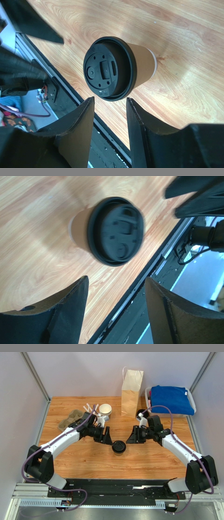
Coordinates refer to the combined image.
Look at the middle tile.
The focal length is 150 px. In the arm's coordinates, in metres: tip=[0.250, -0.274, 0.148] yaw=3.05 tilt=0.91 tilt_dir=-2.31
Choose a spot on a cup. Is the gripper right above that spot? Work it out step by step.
Cup: pixel (114, 230)
Spot straight below the gripper: (67, 259)
Gap right in the picture ≈ 0.021 m
Gap up in the picture ≈ 0.049 m
Picture right, in the arm's axes = (cos(yaw), sin(yaw)) = (cos(3.05), sin(3.05)) = (-0.996, 0.091)
Picture up, in the arm's axes = (-sin(yaw), cos(yaw)) = (-0.091, -0.996)
Move = gap right × picture right + gap up × picture up = 0.021 × (-0.996, 0.091) + 0.049 × (-0.091, -0.996) = (-0.025, -0.047) m
New position = tip + move = (0.250, -0.274) + (-0.025, -0.047) = (0.225, -0.321) m
Length of the move = √((-0.025)² + (-0.047)²) = 0.053 m
Lined up (within 0.02 m)? 0.053 ≥ 0.02, so no
